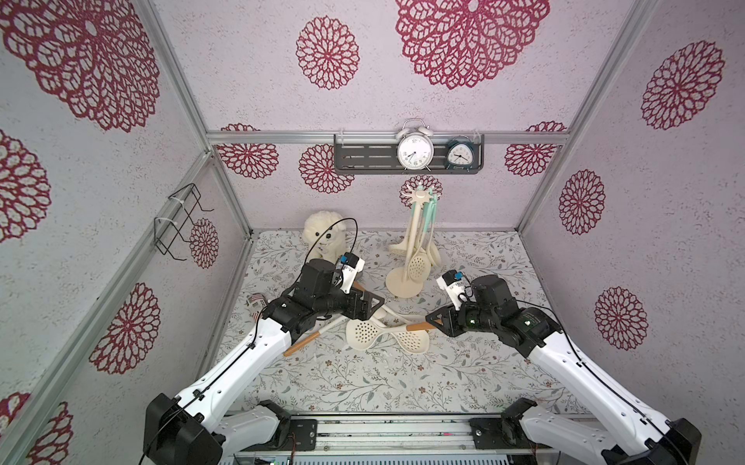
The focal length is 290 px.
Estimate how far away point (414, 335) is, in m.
0.930
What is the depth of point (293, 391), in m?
0.828
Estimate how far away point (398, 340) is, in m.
0.892
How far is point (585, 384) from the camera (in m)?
0.449
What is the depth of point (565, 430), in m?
0.553
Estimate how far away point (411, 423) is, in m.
0.784
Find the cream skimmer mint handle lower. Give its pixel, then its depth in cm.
(435, 254), 101.5 cm
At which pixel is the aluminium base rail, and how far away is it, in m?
(442, 436), 0.770 m
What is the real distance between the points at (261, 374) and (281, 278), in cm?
35.3
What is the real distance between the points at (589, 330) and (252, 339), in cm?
98.4
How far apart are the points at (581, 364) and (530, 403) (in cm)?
26.3
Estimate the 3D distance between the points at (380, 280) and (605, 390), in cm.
72.4
